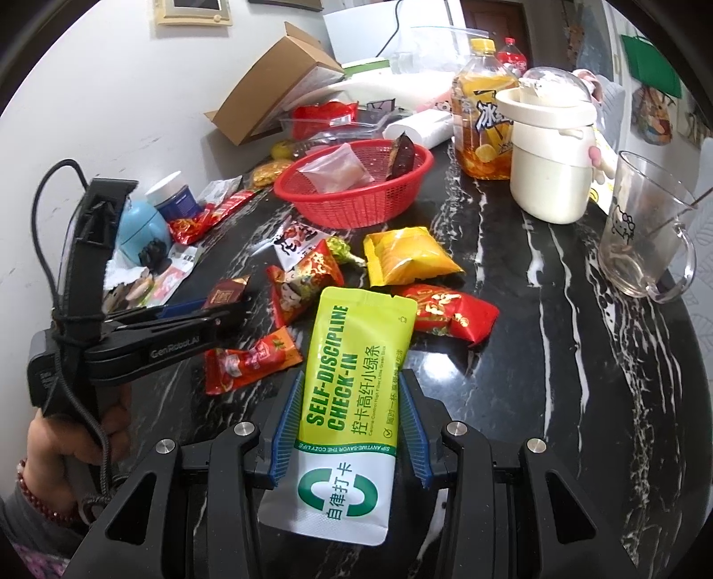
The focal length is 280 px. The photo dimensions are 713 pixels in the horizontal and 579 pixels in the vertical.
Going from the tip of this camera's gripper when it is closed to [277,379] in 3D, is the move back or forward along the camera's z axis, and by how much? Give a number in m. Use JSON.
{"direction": "forward", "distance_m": 0.058}

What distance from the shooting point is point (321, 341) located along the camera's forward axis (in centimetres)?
13.1

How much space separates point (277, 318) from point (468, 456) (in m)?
0.180

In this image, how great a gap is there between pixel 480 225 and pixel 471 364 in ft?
0.522

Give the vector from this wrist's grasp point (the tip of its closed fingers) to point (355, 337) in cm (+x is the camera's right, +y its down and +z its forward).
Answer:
(0.1, -2.1, 0.2)

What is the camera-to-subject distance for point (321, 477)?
9.3cm

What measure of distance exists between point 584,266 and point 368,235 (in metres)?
0.212

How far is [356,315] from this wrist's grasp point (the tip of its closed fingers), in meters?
0.032

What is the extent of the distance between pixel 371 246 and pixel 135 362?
192 millimetres

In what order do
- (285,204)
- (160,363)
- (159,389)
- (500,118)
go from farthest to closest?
(285,204), (500,118), (159,389), (160,363)

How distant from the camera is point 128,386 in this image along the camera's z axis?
12.7 cm

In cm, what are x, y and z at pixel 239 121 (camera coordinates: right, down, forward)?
(-21.5, -35.1, 40.9)

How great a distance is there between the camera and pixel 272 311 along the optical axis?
234 millimetres

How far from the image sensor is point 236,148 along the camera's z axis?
552mm

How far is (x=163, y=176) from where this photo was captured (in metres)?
0.393

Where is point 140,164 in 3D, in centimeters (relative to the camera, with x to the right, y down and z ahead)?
(-38.0, -25.3, 33.8)

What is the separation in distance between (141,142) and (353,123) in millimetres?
405

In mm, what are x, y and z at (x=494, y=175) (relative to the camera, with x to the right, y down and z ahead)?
(193, -173, 301)

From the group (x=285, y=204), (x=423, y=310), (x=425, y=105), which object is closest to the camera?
(x=423, y=310)

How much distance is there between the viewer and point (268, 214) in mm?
369

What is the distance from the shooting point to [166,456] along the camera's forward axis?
5.7 centimetres

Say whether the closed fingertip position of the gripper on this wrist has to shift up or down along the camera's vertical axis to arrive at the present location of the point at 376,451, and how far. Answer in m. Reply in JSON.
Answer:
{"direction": "down", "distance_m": 0.023}

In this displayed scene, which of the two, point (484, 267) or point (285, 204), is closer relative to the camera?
point (484, 267)

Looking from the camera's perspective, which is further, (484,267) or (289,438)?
(484,267)

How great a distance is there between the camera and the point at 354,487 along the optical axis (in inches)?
3.52

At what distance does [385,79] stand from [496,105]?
0.883 feet
